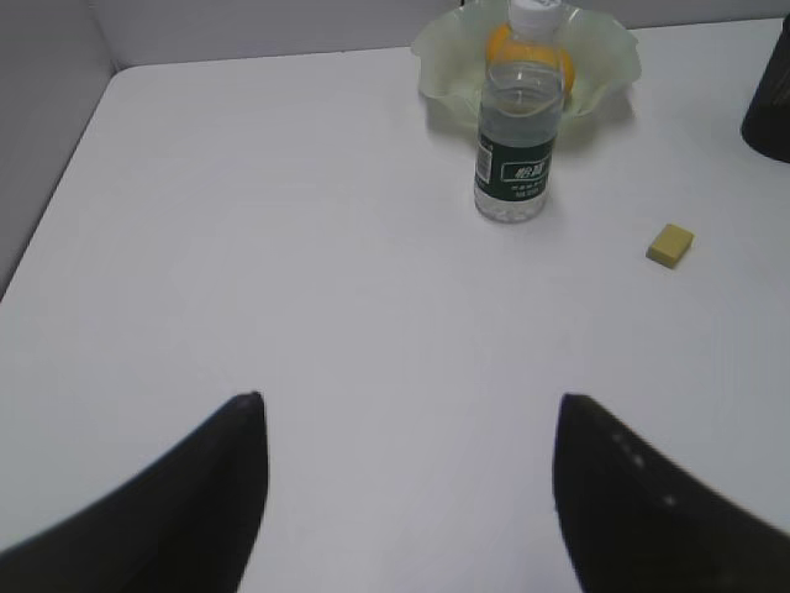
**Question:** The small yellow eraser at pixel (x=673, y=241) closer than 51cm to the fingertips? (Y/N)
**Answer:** Y

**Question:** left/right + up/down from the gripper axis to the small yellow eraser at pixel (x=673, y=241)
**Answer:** right: 20.3cm, then down: 6.8cm

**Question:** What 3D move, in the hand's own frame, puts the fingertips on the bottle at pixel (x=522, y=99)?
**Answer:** right: 8.3cm, then up: 3.5cm, then forward: 33.2cm

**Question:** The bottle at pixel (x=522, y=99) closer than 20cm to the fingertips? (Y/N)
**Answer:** N

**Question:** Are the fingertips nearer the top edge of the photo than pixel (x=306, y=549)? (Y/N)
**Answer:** Y

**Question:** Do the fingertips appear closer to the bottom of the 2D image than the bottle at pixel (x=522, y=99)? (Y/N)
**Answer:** Y

